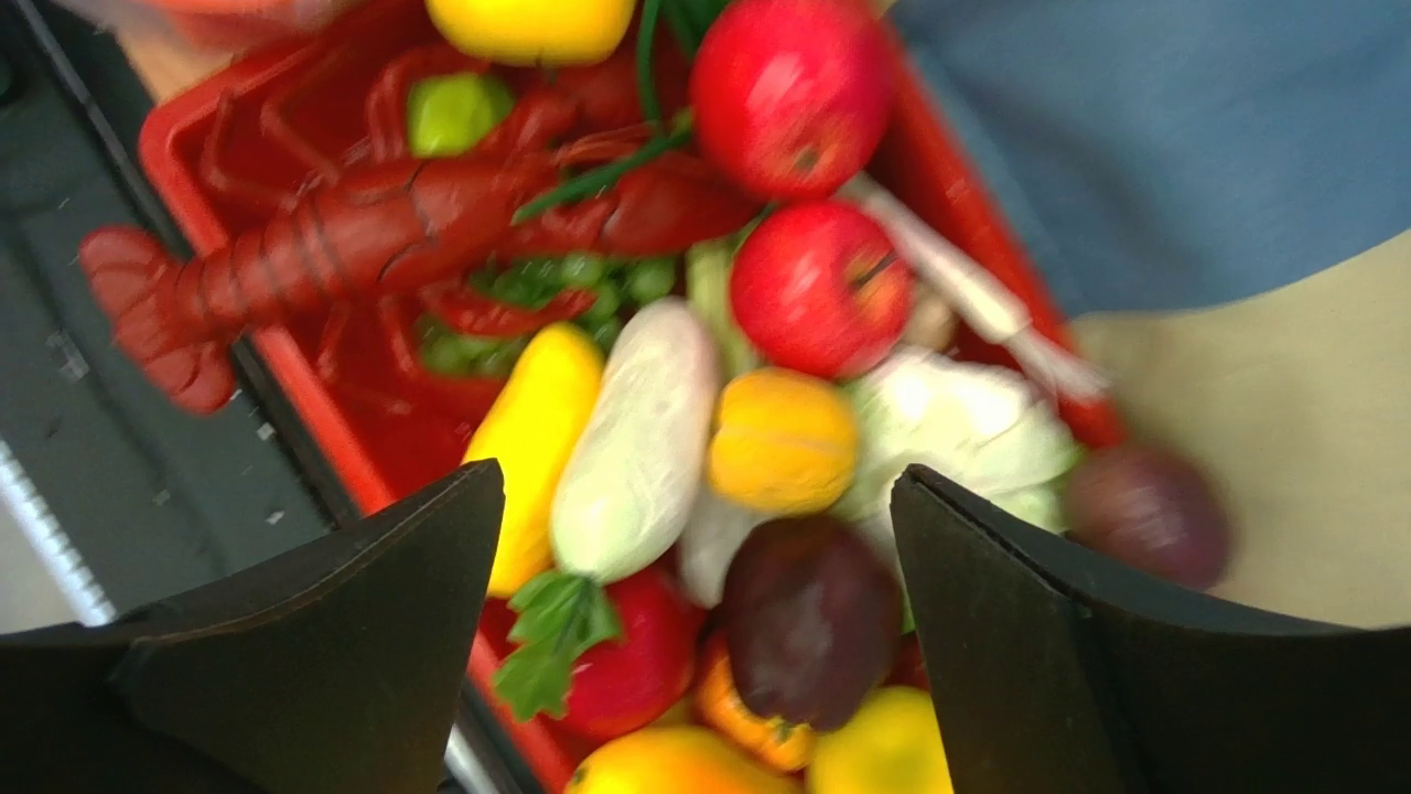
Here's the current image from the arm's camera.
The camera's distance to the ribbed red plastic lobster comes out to 26.9 centimetres.
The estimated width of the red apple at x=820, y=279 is 7.6 centimetres.
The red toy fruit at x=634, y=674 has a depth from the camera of 27.9 centimetres.
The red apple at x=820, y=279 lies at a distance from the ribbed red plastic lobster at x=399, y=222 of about 16.4 centimetres.
